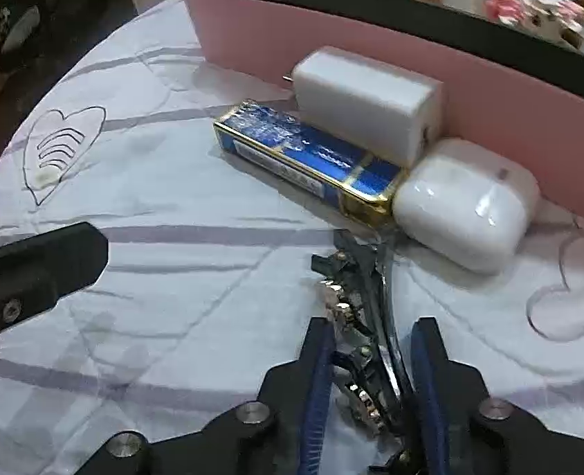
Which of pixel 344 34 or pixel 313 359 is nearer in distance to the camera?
pixel 313 359

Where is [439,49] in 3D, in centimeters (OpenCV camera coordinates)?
(4.5, -6.0, 12.0)

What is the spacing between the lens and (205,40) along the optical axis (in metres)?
0.210

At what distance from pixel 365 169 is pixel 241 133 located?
0.173 feet

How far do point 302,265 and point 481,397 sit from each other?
2.96 inches

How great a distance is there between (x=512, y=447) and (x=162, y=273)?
0.124m

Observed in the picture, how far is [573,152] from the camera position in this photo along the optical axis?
0.365ft

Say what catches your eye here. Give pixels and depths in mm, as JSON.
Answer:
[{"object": "black jewelled hair clip", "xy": [361, 340], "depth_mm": 121}, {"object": "blue tin", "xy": [309, 156], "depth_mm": 151}, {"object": "white charger", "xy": [368, 108], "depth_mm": 132}, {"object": "white striped bedcover", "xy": [171, 236], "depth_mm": 158}, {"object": "white earbud case", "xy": [465, 201], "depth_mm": 123}, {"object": "pink box", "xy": [517, 104], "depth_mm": 115}]

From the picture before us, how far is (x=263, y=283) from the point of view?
0.458 feet

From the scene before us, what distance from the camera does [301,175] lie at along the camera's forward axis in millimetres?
153

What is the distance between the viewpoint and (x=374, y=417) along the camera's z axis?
10.3 centimetres

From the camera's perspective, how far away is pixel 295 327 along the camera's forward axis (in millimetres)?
129

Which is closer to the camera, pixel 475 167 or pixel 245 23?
pixel 475 167

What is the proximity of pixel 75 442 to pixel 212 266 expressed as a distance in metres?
0.080

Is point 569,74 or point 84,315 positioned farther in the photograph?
point 84,315

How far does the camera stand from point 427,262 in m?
0.132

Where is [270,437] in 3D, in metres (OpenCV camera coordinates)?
(-0.005, 0.039, 0.077)

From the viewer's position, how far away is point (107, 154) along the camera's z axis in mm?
193
